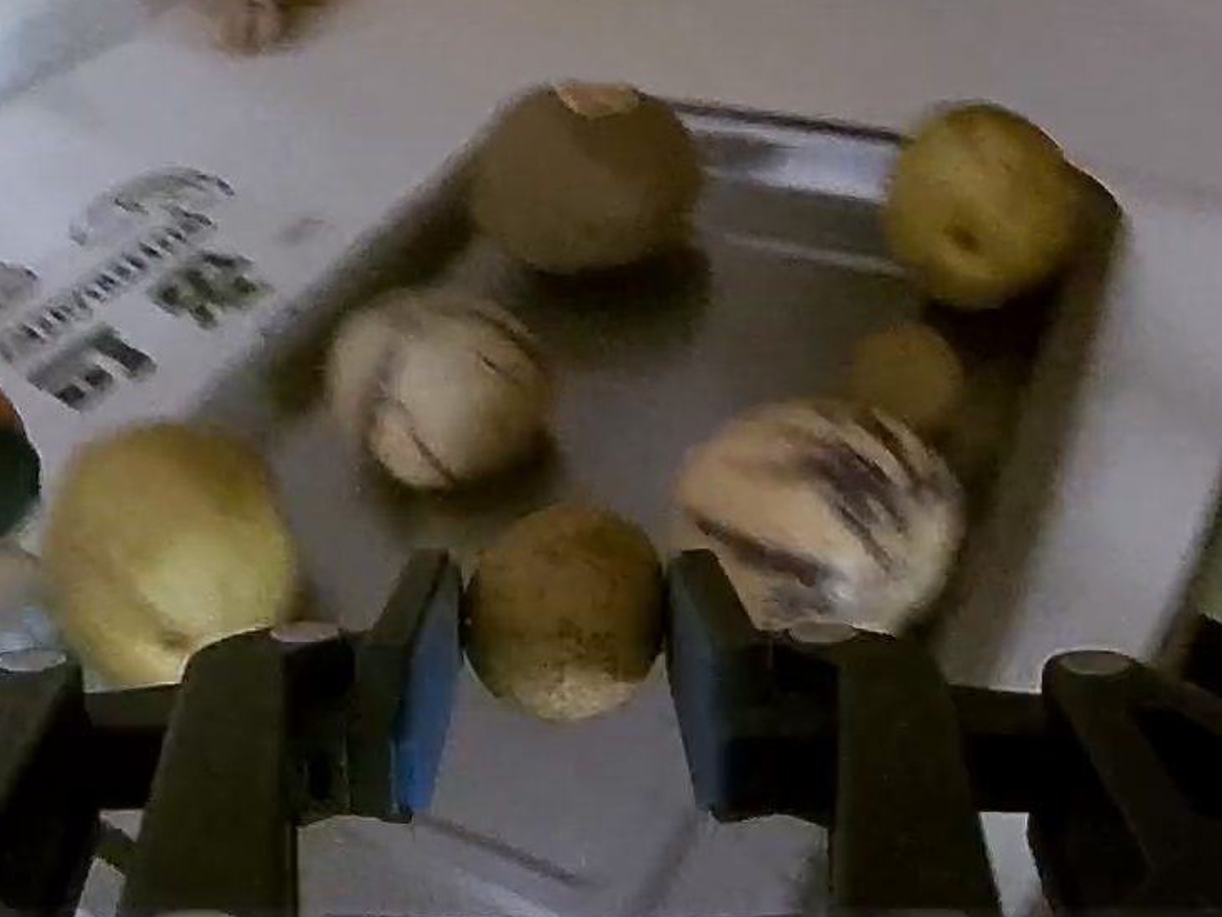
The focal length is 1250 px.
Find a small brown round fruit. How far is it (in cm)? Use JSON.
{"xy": [562, 606], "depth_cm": 13.2}
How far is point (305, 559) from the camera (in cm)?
27.8
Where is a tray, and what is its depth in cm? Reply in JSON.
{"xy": [570, 824], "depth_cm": 21.3}
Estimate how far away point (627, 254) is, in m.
0.341
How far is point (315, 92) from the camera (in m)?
0.477
